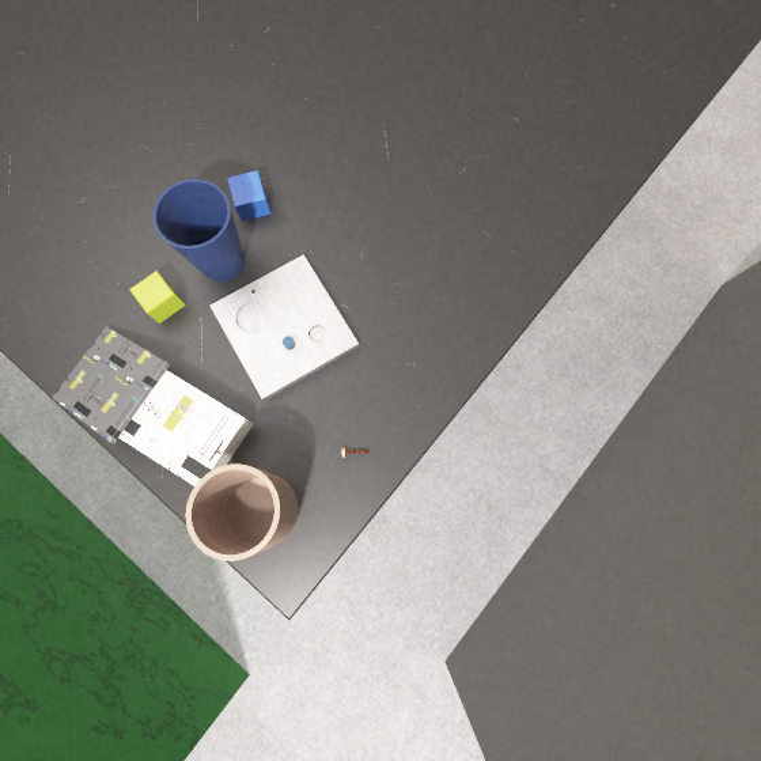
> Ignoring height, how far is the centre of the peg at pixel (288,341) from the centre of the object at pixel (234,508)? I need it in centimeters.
17.9
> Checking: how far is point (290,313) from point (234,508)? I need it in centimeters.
21.9
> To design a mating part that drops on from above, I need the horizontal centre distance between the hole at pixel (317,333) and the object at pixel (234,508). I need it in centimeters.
19.8
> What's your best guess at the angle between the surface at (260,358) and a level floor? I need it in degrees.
0
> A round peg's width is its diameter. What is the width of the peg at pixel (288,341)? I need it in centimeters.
1.3
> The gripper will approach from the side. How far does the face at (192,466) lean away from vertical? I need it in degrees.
90
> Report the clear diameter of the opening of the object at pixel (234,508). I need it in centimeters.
6.9
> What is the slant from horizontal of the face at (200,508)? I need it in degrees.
89
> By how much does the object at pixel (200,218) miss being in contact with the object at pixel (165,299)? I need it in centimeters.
3.4
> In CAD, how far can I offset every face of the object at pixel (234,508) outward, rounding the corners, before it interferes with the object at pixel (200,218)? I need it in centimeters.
21.3
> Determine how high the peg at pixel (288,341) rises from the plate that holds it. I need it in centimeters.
1.0
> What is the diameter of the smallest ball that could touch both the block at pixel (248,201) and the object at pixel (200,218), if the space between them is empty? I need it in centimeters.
2.4
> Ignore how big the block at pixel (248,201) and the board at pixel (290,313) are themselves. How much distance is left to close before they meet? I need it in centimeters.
7.1
